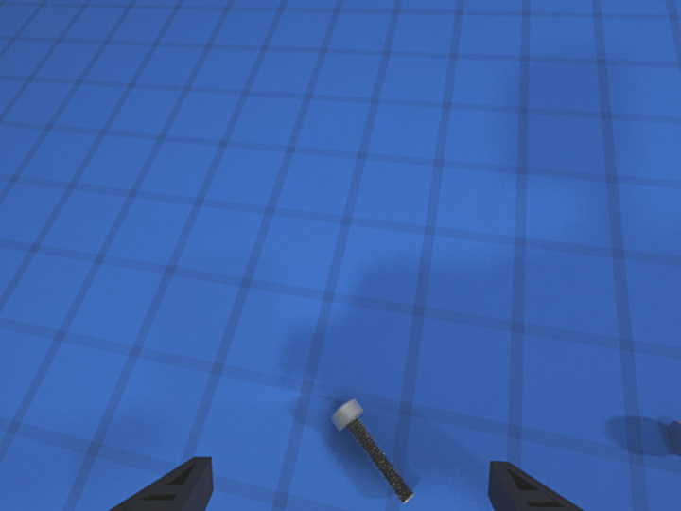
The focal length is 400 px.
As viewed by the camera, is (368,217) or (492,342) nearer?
(492,342)

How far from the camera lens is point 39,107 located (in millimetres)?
256

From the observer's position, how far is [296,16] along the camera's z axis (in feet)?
0.87

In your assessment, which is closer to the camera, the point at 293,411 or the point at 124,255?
the point at 293,411

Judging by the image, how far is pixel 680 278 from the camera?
0.530 feet

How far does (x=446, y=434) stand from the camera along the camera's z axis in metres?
0.15

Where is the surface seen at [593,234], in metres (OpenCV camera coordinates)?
(0.110, -0.009, 0.174)

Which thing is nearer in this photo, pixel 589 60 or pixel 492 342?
pixel 492 342

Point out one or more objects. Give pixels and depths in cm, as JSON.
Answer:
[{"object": "bolt", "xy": [356, 425], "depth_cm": 14.5}]

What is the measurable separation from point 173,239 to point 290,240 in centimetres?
6.0

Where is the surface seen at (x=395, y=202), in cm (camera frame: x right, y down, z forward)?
(2.7, -2.5, 19.3)

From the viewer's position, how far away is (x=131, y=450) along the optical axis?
0.16m

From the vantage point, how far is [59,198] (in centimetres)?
22.0

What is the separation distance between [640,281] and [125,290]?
22.5 cm

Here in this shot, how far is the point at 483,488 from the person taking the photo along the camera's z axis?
0.14m

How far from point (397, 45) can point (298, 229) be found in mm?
136

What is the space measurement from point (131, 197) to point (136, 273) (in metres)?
0.05

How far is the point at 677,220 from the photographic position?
173 millimetres
